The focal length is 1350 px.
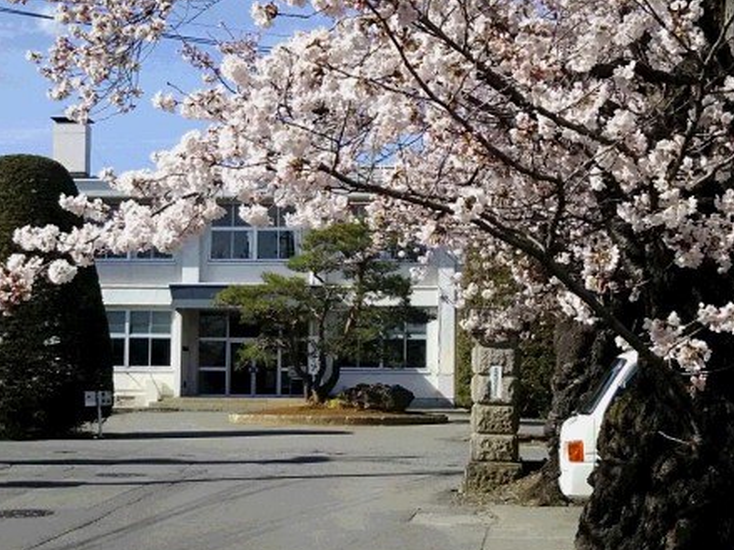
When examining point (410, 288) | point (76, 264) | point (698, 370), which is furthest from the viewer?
point (410, 288)

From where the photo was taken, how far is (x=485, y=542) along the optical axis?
1299cm

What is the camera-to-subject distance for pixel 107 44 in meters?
9.50

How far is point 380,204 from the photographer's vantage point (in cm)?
639

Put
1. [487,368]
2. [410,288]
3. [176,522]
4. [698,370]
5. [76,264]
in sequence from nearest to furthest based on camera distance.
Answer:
[698,370] → [76,264] → [176,522] → [487,368] → [410,288]

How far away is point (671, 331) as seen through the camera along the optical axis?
5.46 meters

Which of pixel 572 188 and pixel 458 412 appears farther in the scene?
pixel 458 412

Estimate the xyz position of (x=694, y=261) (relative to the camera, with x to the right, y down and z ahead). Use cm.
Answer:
(134, -5, 555)

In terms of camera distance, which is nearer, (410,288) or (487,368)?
(487,368)

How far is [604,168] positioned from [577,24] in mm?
1284

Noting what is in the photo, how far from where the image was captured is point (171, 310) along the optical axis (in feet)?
154

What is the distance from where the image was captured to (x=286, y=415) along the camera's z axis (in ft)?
119

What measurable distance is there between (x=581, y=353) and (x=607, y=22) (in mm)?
12015

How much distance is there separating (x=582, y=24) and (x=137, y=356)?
41.8 m

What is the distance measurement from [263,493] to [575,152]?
1180 cm

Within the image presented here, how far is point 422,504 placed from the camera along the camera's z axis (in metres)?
16.3

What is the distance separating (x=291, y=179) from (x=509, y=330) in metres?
12.0

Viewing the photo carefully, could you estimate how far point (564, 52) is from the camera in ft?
20.5

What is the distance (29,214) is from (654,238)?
23.8 m

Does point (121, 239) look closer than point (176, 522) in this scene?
Yes

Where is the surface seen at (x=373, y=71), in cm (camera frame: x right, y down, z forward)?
(3, -86, 569)

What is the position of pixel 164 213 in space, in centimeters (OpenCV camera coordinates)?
(-96, -29, 636)

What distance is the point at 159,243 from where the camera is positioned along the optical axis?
21.3ft
